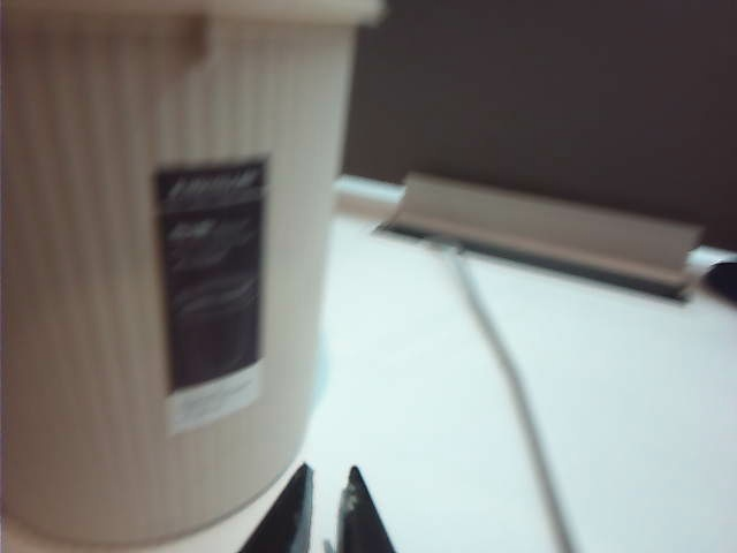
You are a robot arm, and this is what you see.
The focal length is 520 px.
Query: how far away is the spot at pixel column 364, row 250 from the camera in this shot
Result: 62.2 centimetres
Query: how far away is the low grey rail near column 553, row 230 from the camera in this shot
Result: 67.7 centimetres
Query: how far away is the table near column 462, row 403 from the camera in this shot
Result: 38.3 centimetres
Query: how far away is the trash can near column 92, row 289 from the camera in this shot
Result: 19.4 centimetres
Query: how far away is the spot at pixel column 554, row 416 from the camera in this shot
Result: 37.6 centimetres
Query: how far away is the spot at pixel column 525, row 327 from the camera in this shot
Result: 48.4 centimetres
